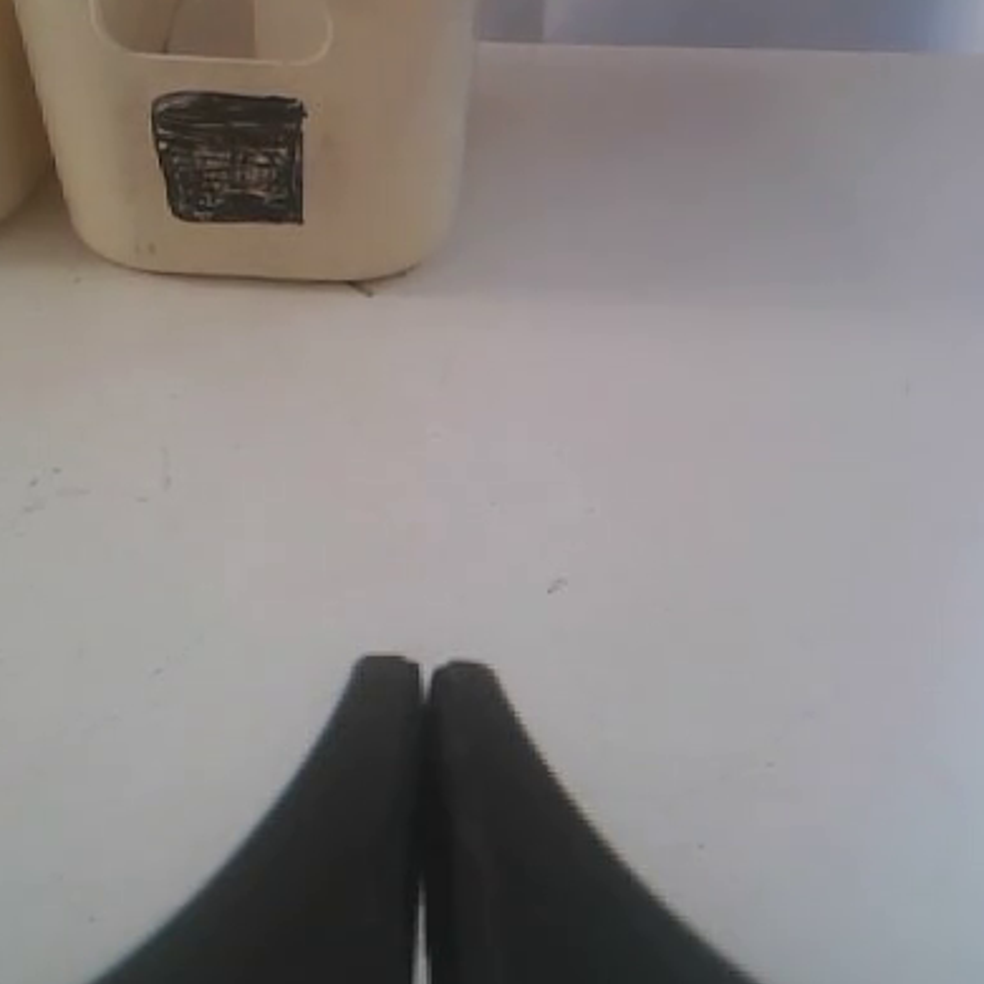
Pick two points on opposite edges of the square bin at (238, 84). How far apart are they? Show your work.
Physical span: about 15.8 cm
Edge pixels: (31, 69), (470, 69)
Span in pixels = 470 - 31 = 439 px
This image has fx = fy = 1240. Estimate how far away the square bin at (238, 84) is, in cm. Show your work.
Depth = focal length * physical span / span in pixels = 1240 * 15.8 / 439 = 44.6 cm
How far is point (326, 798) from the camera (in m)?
0.086
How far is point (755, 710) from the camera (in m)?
0.307
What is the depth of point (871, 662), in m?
0.319
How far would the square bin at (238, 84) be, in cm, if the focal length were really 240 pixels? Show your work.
Depth = focal length * physical span / span in pixels = 240 * 15.8 / 439 = 8.6 cm
